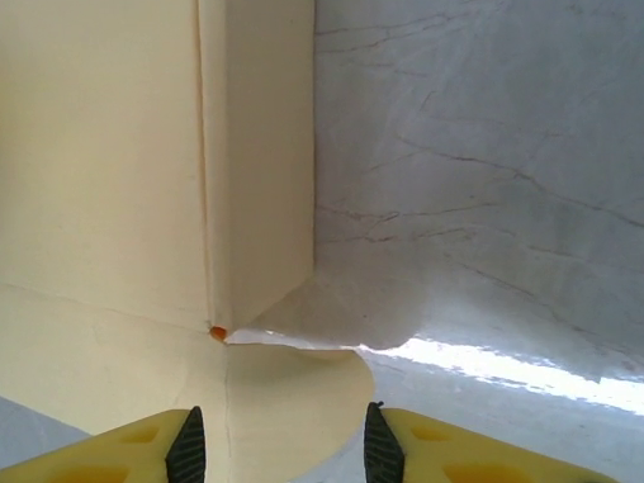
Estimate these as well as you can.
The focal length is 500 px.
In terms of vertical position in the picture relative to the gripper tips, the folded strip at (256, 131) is further up.
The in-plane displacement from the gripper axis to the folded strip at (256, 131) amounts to 0.6cm left and 4.8cm up.
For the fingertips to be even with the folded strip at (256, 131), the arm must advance 3.7cm.
